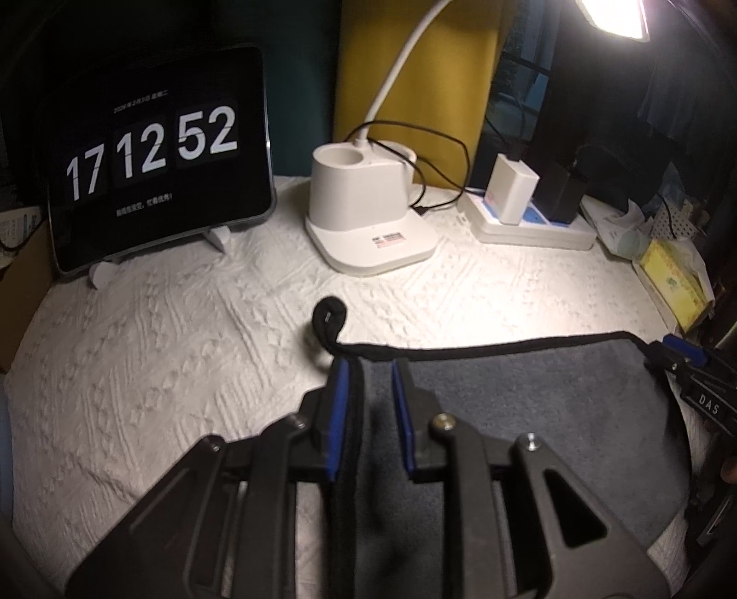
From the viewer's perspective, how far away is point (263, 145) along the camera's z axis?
0.210 metres

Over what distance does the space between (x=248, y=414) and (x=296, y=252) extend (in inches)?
5.22

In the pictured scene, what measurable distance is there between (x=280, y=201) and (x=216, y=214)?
0.074 meters

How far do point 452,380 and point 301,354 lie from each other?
89 mm

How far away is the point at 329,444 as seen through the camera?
0.071 m

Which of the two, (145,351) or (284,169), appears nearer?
(145,351)

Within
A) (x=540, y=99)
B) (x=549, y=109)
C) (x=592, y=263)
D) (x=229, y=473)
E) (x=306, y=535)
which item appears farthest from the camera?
(x=540, y=99)

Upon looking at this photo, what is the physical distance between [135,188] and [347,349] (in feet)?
0.759

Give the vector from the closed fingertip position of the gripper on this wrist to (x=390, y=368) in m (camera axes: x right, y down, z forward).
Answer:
(0.014, 0.005, 0.023)

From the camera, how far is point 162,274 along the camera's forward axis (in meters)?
0.191

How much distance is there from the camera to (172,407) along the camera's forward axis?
12.7 cm

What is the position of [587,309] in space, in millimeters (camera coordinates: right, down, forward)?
(214, 12, 212)

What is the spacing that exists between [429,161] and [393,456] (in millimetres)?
274

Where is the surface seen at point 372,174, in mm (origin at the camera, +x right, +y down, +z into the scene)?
(5, -94, 204)

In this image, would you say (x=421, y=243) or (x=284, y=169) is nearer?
(x=421, y=243)

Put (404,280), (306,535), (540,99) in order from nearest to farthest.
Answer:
(306,535)
(404,280)
(540,99)

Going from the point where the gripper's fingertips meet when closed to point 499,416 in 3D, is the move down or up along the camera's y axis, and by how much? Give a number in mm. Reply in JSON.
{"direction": "down", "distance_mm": 33}

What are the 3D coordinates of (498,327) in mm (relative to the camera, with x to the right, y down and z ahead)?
(97, 23, 191)

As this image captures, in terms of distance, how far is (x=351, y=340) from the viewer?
0.173 m

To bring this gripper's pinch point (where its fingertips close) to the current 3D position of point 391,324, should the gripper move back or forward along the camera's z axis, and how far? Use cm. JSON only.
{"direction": "forward", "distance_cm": 5.4}

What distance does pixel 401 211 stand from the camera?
246mm

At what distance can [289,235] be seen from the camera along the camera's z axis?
235 millimetres

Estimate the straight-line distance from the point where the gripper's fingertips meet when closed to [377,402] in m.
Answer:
0.023

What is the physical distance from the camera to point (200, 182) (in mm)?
199

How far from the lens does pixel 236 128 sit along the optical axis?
19.5cm

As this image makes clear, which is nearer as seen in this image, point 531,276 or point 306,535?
point 306,535

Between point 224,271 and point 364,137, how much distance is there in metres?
0.156
